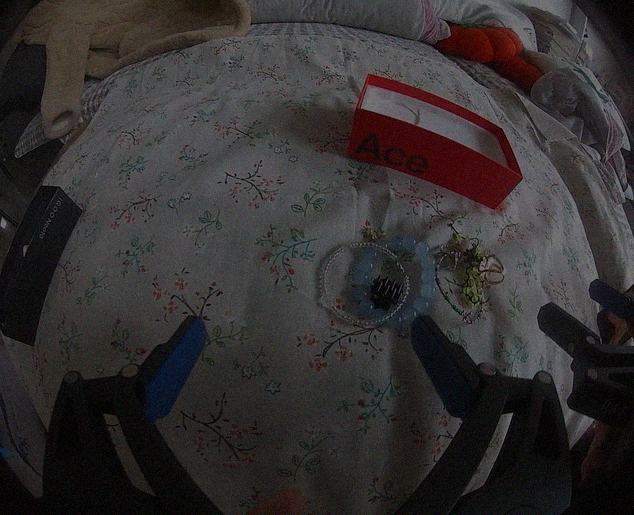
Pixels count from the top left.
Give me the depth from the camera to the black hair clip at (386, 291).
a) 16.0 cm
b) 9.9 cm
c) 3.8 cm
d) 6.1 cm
a)
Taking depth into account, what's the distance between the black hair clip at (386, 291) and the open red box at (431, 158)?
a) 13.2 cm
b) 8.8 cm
a)
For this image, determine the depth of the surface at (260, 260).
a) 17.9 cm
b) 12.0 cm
a)
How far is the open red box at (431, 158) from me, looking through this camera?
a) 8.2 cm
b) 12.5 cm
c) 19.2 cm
c)
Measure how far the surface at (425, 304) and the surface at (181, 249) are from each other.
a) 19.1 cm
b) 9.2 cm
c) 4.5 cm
a)
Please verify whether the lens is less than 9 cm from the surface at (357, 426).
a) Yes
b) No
b)
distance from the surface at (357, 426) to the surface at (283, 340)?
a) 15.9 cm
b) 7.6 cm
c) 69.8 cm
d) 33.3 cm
b)
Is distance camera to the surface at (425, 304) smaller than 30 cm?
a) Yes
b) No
a)
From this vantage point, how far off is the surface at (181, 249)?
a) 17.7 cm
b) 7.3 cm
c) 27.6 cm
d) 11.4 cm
a)
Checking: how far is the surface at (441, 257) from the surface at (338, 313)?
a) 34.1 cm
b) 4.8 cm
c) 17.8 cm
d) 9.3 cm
d)
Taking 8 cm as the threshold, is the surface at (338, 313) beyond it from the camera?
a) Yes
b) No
a)
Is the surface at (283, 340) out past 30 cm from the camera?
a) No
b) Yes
a)
